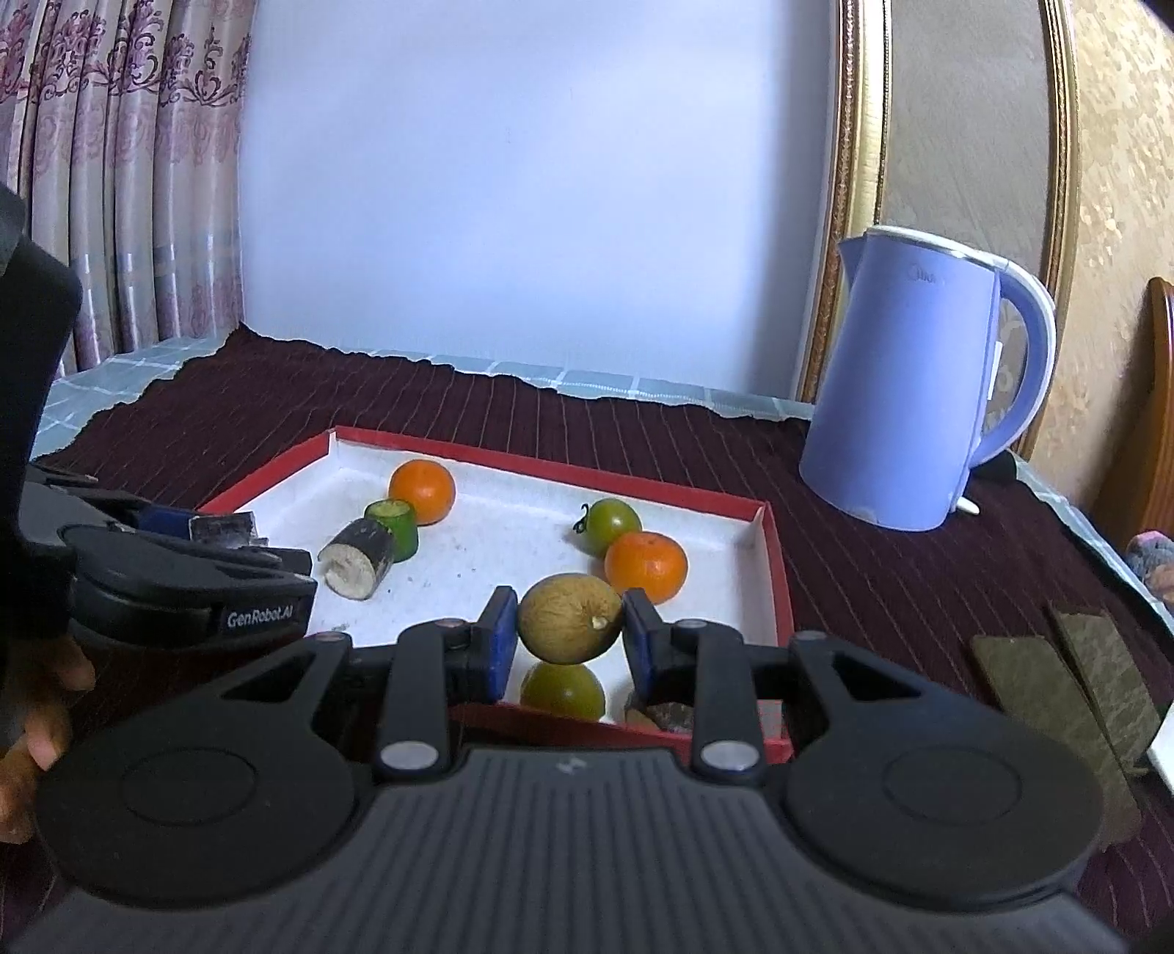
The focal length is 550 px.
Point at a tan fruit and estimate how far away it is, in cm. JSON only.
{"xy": [569, 617], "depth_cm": 12.8}
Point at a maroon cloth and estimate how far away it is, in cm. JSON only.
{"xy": [910, 597], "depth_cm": 30.4}
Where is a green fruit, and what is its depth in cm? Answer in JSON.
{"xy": [560, 690], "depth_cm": 19.8}
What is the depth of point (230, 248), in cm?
103.2
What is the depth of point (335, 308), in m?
1.035
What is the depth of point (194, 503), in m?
0.331
